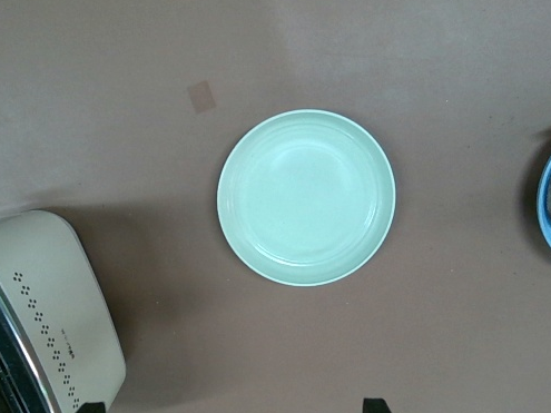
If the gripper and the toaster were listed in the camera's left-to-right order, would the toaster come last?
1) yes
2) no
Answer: 2)
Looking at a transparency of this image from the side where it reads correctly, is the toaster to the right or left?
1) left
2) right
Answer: 1)
